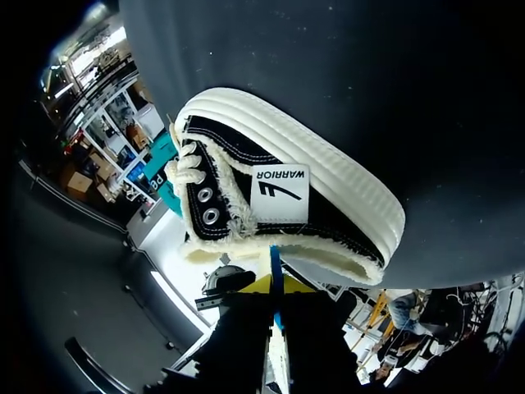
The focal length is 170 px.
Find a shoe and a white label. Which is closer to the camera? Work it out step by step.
Shoe: pixel (226, 131), depth: about 11.3 cm
White label: pixel (280, 197), depth: about 9.2 cm
Depths: 9.2 < 11.3
Closer: white label
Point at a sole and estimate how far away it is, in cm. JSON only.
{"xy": [338, 176], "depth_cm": 8.9}
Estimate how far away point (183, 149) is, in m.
0.130
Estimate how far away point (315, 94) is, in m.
0.083
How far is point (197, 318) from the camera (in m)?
2.308
